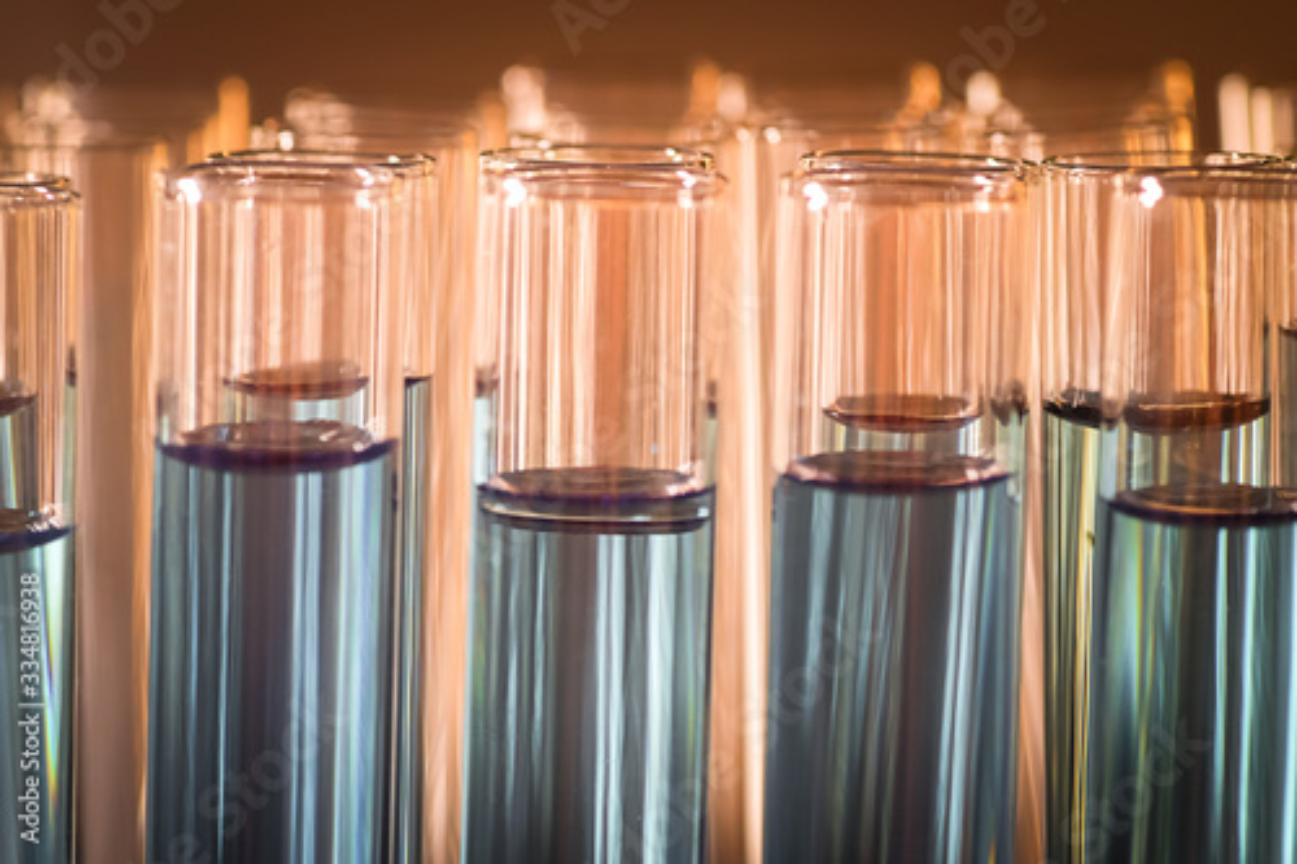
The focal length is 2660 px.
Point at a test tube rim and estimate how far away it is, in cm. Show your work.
Pixel: (595, 164)
Edges: (481, 159), (714, 159)
Size in pixels = 714 - 481 = 233 px
Real size: about 1.6 cm
Depth = focal length * real size / size in pixels = 2660 * 1.6 / 233 = 18.3 cm
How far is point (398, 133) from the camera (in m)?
0.215
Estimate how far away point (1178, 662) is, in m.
0.179
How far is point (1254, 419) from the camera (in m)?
0.184
